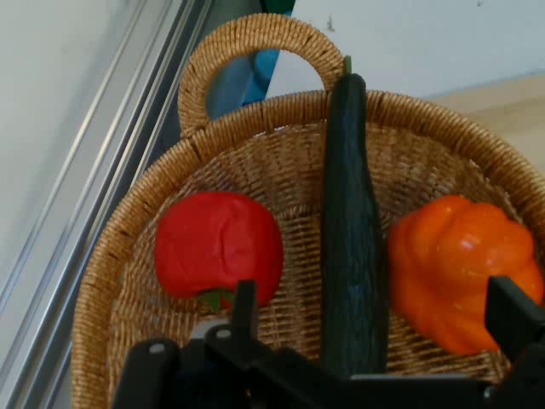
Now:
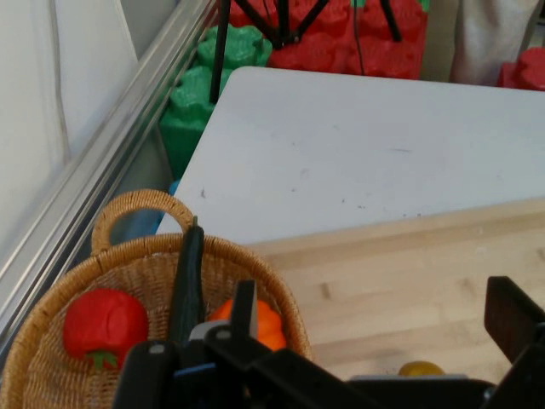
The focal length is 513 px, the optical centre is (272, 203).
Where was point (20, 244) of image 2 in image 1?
[85, 122]
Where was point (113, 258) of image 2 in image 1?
[216, 140]
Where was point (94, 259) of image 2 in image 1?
[186, 143]
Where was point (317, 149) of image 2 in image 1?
out of view
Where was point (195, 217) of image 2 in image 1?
[347, 58]
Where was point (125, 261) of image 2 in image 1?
[234, 142]
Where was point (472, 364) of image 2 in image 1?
out of view
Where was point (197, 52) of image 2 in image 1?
out of view
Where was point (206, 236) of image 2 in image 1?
[368, 91]
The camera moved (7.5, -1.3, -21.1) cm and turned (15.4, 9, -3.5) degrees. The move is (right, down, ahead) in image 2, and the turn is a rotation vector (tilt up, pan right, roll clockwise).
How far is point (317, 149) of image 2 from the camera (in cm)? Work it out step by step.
In image 1: out of view, so can't triangulate
Depth by eye ≈ 72.7 cm
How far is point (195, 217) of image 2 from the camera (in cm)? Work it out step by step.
In image 1: (347, 58)
Lens distortion: small
With the camera's turn undone = (347, 58) rotated by (-15.4, -9, 3.5) degrees = (268, 203)
Disparity in x = 268 - 195 = 73 px
Pixels from centre = 268 - 272 = -4 px
Depth = (focal length × move right - pixels from centre × move ahead) / disparity = (513 × 7.5 - (-4) × (-21.1)) / 73 = (3847.5 - 84.4) / 73 = 3763.1 / 73 = 51.5 cm
